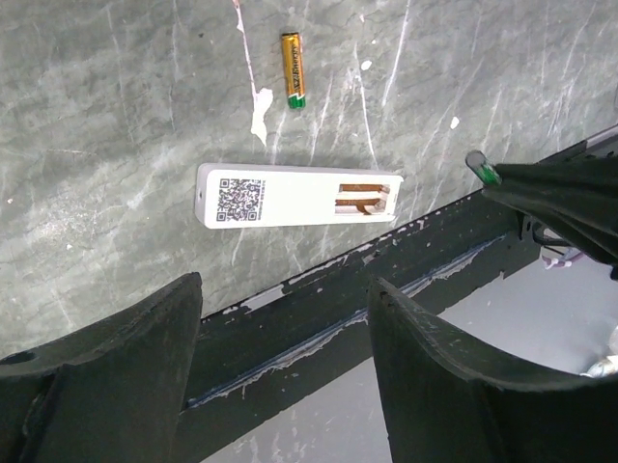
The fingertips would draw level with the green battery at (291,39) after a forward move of 6.2 in.
